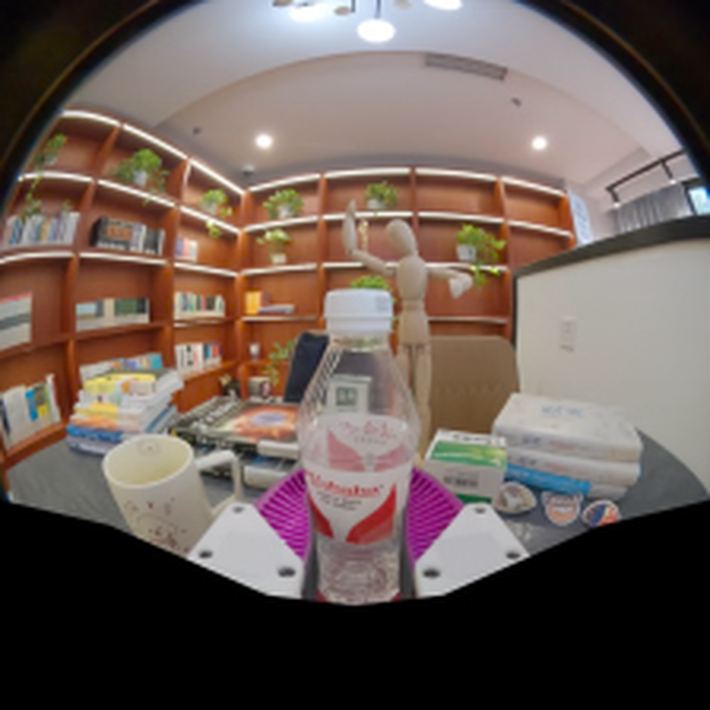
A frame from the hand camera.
* **depth to the spot at (169, 156) (metres):** 1.30
* **the spot at (515, 172) vs the spot at (372, 312) closest:** spot at (372, 312)
* **camera range to the spot at (213, 163) (metres):** 1.75
* **sensor-to-spot at (334, 150) distance (metres):** 1.95
* **the spot at (426, 147) depth (from camera) (metres):** 1.82
* **the spot at (483, 207) depth from viewpoint (metres):** 2.05
